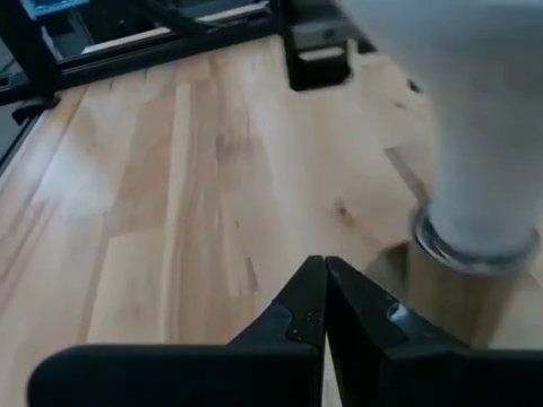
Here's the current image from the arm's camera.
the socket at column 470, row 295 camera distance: 5 inches
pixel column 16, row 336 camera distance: 9 inches
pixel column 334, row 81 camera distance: 7 inches
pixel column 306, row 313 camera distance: 3 inches
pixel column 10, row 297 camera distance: 10 inches
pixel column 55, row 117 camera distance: 18 inches
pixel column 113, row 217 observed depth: 12 inches
